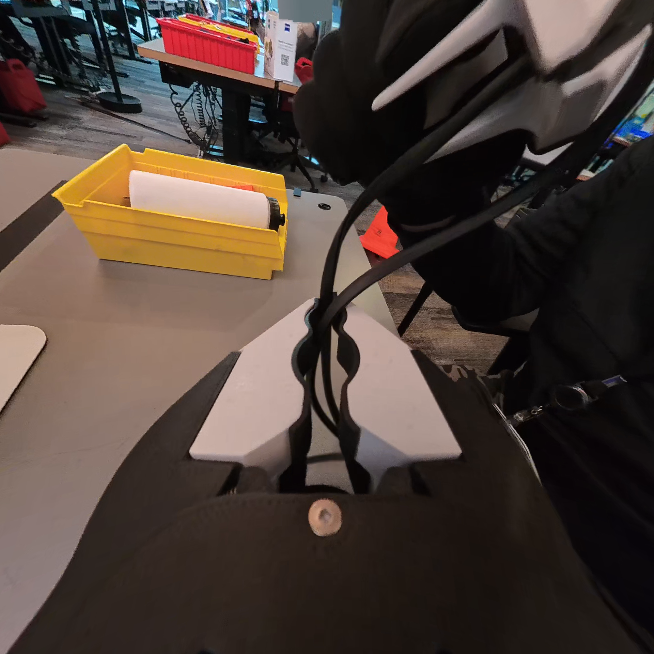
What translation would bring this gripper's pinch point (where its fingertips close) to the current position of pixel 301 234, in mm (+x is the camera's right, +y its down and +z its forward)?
(-55, -189, 452)

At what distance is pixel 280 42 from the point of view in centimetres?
133.6

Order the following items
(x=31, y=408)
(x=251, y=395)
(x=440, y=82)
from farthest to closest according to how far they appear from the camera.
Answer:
(x=31, y=408) → (x=440, y=82) → (x=251, y=395)

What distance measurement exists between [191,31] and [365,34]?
5.691ft

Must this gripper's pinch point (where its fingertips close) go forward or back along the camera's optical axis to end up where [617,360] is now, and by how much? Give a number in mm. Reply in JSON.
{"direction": "forward", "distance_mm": 117}

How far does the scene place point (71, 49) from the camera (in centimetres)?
303.2

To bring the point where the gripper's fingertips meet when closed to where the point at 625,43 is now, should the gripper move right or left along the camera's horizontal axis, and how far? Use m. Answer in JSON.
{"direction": "right", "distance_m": 0.053}

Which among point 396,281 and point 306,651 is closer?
point 306,651

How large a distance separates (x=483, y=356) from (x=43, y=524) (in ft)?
5.58

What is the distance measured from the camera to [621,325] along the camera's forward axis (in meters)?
0.27

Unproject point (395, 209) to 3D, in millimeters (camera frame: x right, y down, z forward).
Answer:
(56, -96, 225)

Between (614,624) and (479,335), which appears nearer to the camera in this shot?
(614,624)

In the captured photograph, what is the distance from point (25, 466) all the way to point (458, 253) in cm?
46.8

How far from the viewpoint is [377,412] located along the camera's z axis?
73 mm

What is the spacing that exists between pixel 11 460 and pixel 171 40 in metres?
1.76

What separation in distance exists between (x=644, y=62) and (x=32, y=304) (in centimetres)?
53.7

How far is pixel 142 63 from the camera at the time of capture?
4.32 metres

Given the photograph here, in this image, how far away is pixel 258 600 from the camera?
4.0 cm

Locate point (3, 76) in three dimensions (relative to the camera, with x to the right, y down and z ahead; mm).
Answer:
(-2481, -1922, 2105)

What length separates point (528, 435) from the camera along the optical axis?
0.33m

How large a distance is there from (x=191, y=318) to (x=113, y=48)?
6.81 m

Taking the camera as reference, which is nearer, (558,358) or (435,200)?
(435,200)

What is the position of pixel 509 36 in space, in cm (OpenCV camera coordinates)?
(7.2, -11.5, 10.8)

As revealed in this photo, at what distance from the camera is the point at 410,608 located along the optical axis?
0.04 metres

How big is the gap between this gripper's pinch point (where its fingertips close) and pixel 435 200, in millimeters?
116

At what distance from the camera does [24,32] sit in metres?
2.98

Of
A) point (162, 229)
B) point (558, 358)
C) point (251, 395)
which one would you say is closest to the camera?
point (251, 395)
